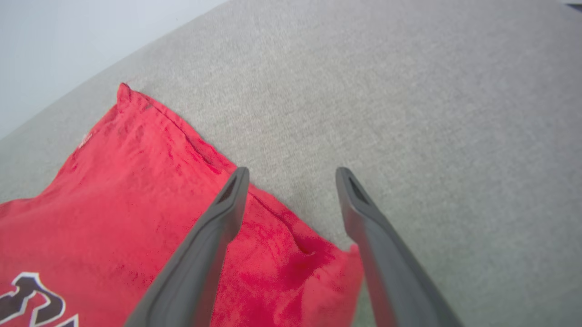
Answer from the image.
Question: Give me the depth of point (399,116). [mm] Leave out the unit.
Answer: 155

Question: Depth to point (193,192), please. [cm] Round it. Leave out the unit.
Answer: 16

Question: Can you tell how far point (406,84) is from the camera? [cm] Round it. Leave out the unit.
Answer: 16

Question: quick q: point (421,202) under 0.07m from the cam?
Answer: no

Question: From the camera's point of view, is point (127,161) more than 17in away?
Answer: no

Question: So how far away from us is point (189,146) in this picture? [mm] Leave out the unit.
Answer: 187

